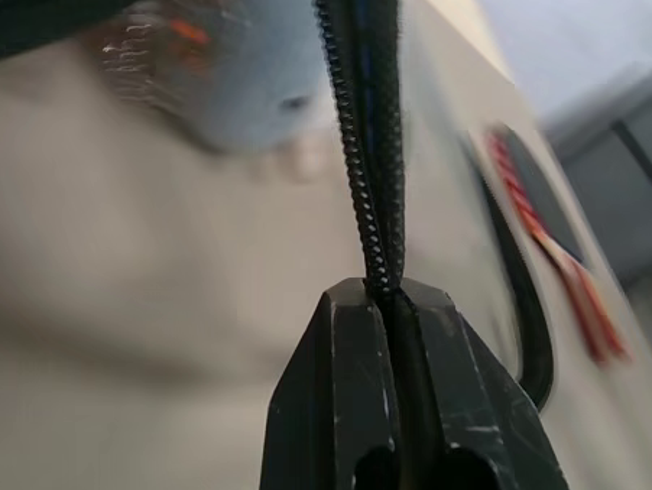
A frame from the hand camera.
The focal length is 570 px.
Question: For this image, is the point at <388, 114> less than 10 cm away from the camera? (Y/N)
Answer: Y.

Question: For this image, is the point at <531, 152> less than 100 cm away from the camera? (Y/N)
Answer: Y.

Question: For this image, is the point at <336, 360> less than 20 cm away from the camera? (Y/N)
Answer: Y.

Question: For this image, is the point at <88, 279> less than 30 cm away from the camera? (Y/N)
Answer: Y.

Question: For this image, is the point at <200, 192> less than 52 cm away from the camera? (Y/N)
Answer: Y.

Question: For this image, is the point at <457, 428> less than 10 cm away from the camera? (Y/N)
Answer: Y.

